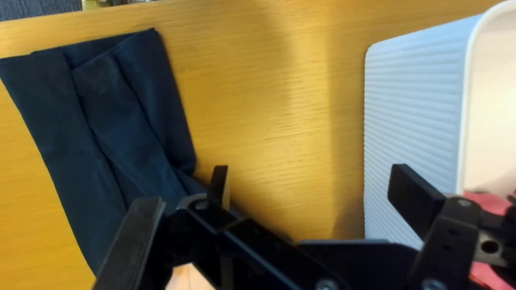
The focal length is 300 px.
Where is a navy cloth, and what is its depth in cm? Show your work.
Pixel: (101, 133)
Opposite edges: (47, 168), (181, 104)
Apparent span = sqrt((181 - 47)^2 + (168 - 104)^2) = 148 px
Physical span: about 16.3 cm
Distance = focal length * physical span / apparent span = 300 * 16.3 / 148 = 33.0 cm
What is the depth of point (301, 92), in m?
0.334
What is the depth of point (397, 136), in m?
0.269
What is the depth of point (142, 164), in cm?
31.4
